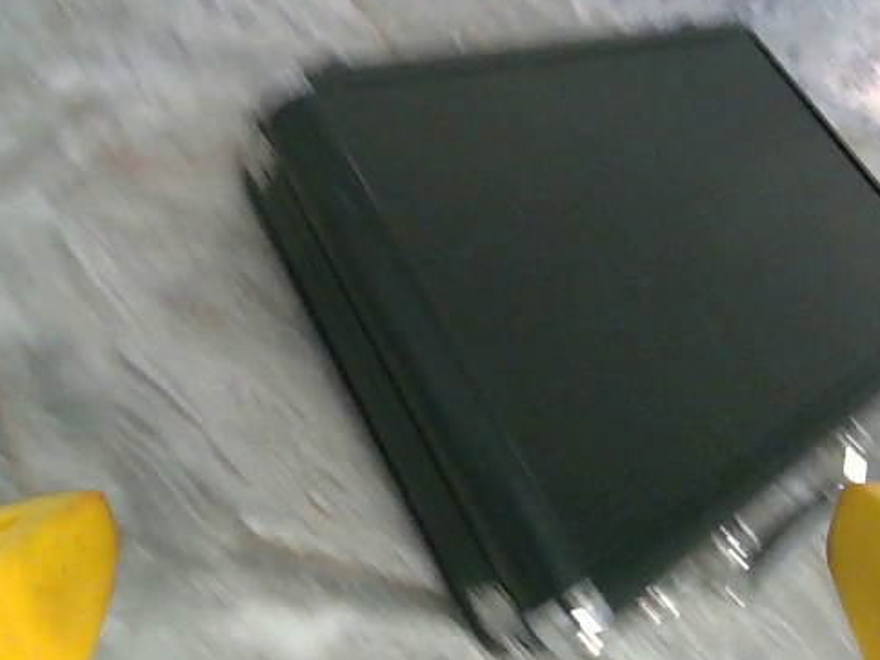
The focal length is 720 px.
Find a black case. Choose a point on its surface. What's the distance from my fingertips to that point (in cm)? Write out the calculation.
Where the fingertips would meet: at (467, 527), depth: about 9.3 cm
Black case: at (613, 295), depth: about 25.1 cm
Ahead = object depth - fingertip depth = 25.1 - 9.3 = 15.8 cm
Right of the fingertips: about 5.3 cm
Down from the fingertips: about -2.2 cm
Total distance = sqrt(ahead^2 + right^2 + down^2) = sqrt(15.8^2 + 5.3^2 + (-2.2)^2) = 16.8 cm
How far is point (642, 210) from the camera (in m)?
0.282
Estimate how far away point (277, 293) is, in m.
0.272
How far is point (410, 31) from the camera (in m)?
0.384
